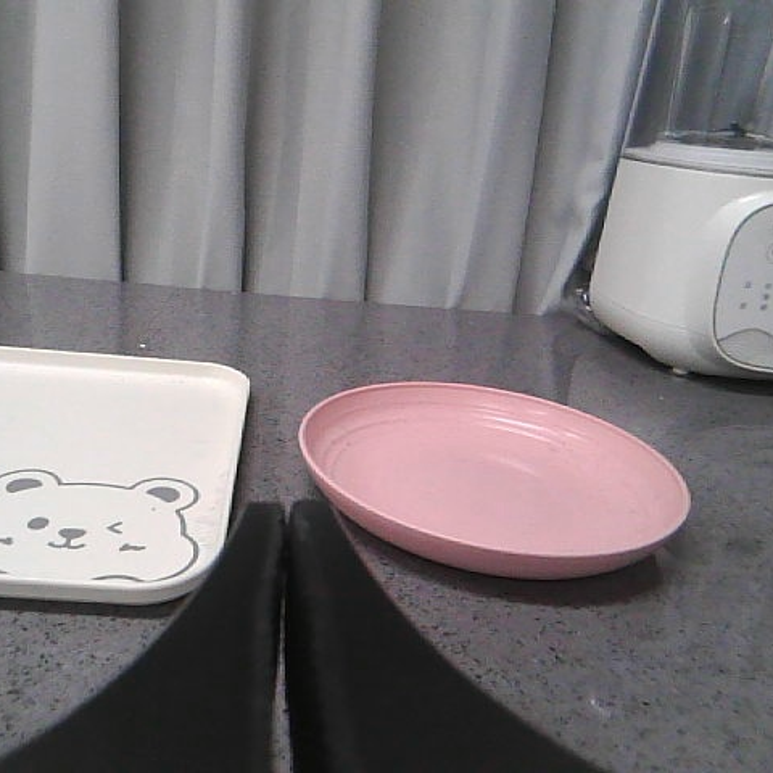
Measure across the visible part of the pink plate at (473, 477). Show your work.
Real size ~ 18.6 cm
Edge pixels: (299, 443), (685, 520)
Apparent size = sqrt((685 - 299)**2 + (520 - 443)**2) = 394 px
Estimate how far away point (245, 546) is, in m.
0.10
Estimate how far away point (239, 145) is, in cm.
78.1
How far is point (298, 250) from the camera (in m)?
0.83
